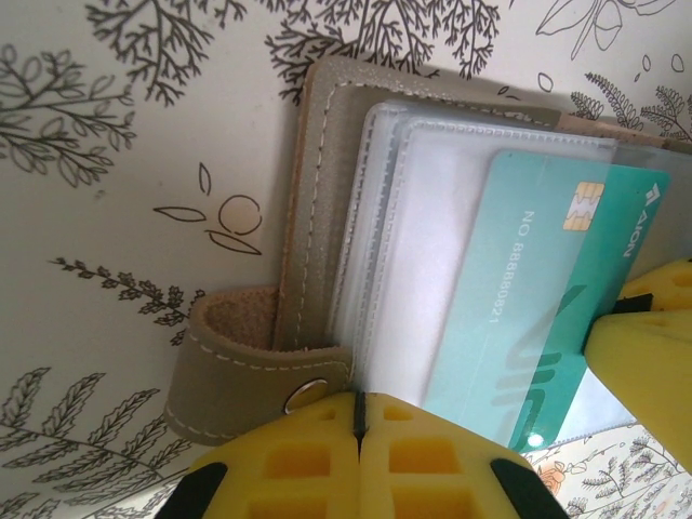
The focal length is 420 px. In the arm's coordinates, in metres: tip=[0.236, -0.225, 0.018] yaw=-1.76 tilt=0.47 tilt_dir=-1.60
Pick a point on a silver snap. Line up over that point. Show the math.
Silver snap: at (314, 389)
Where the gripper would land: (344, 397)
Error right in the image ≈ -0.011 m
Error up in the image ≈ 0.013 m
Image right, in the arm's axes = (cos(yaw), sin(yaw)) = (cos(-1.76), sin(-1.76)) = (-0.188, -0.982)
Image up, in the arm's axes = (-sin(yaw), cos(yaw)) = (0.982, -0.188)
Move = error right × image right + error up × image up = -0.011 × (-0.188, -0.982) + 0.013 × (0.982, -0.188) = (0.015, 0.008) m
New position = tip + move = (0.236, -0.225) + (0.015, 0.008) = (0.251, -0.217) m
Length of the move = √(0.015² + 0.008²) = 0.017 m
Lined up before the move (within 0.02 m)? 0.017 < 0.02, so yes
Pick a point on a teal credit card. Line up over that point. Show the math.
Teal credit card: at (560, 227)
Where the gripper would land: (344, 397)
Error right in the image ≈ 0.048 m
Error up in the image ≈ 0.038 m
Image right, in the arm's axes = (cos(yaw), sin(yaw)) = (cos(-1.76), sin(-1.76)) = (-0.188, -0.982)
Image up, in the arm's axes = (-sin(yaw), cos(yaw)) = (0.982, -0.188)
Move = error right × image right + error up × image up = 0.048 × (-0.188, -0.982) + 0.038 × (0.982, -0.188) = (0.028, -0.054) m
New position = tip + move = (0.236, -0.225) + (0.028, -0.054) = (0.264, -0.279) m
Length of the move = √(0.028² + (-0.054)²) = 0.061 m
Lined up before the move (within 0.02 m)? 0.061 ≥ 0.02, so no
